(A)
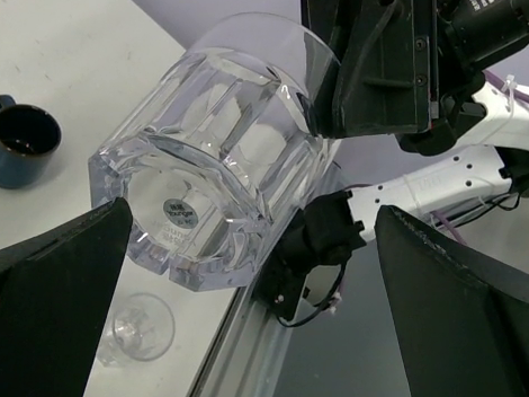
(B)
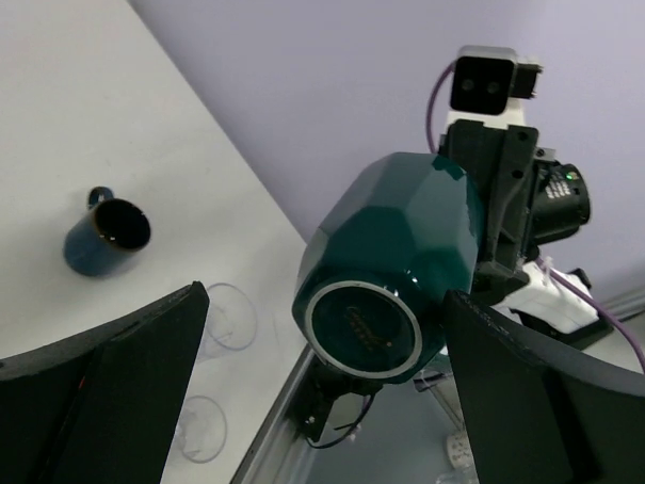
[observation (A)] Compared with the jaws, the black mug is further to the left in the image.
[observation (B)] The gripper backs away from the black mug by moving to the right.
